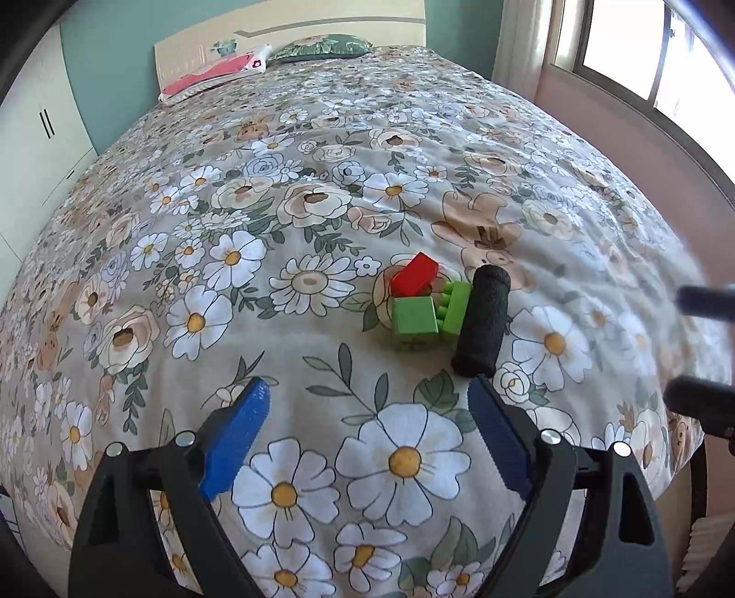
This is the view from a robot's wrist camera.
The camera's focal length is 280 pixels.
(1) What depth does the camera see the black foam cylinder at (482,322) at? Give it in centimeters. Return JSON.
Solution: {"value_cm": 18.6}
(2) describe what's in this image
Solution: A gripper with blue-lined fingers is over a floral bedspread where a red block, green blocks and a black cylinder sit close together, with pillows and a headboard at the far end.
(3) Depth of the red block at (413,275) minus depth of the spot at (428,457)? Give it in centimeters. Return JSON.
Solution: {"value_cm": 6.6}
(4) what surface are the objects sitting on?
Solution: They're on a bed covered with a flower-patterned bedspread.
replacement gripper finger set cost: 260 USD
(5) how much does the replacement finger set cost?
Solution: It costs 260 USD.
